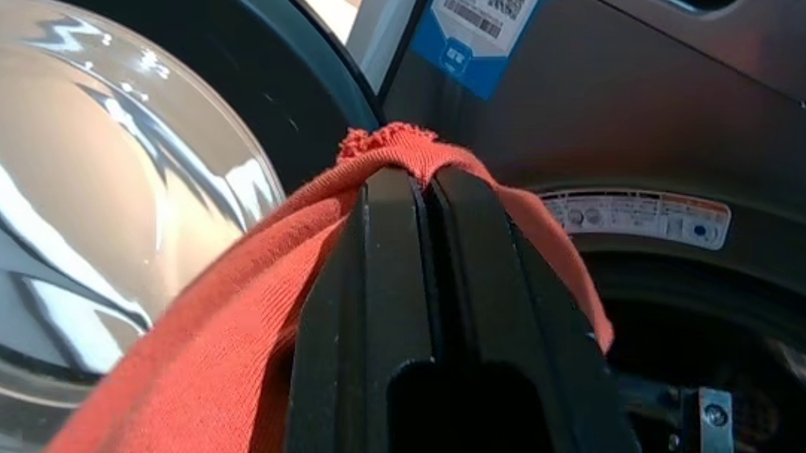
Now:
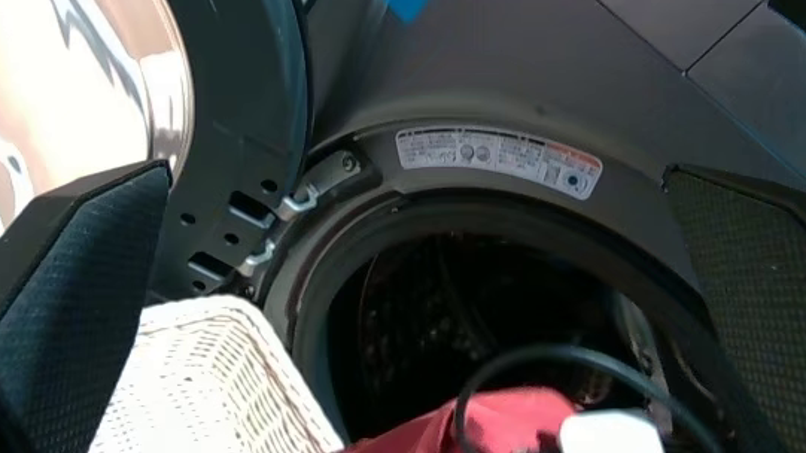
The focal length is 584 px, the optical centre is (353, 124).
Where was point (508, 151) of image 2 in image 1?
[620, 209]
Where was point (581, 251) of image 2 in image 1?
[727, 303]
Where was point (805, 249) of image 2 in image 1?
on the gripper
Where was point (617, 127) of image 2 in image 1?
[738, 170]
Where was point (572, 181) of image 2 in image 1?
[700, 231]
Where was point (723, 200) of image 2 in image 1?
on the gripper
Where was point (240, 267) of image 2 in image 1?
hidden
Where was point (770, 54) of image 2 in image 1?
out of view
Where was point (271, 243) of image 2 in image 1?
hidden
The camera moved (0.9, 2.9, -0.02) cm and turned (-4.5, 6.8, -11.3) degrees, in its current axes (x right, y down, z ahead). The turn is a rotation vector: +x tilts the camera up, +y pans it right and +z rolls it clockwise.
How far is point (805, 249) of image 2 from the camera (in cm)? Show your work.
Match in image 1: it moves with the camera, so can't triangulate
Estimated depth ~ 7.3 cm
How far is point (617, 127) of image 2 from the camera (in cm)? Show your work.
Match in image 1: (738, 170)
Lens distortion: small
With the camera's turn undone = (738, 170) rotated by (4.5, -6.8, 11.3) degrees = (633, 185)
Disparity in y = 185 - 127 = 58 px
Pixels from centre = 185 - 124 = 61 px
Depth = (focal length * move down - pixels from centre * move ahead) / disparity = (584 * 2.9 - 61 * (-0.02)) / 58 = (1693.6 - (-1.22)) / 58 = 1694.82 / 58 = 29.2 cm
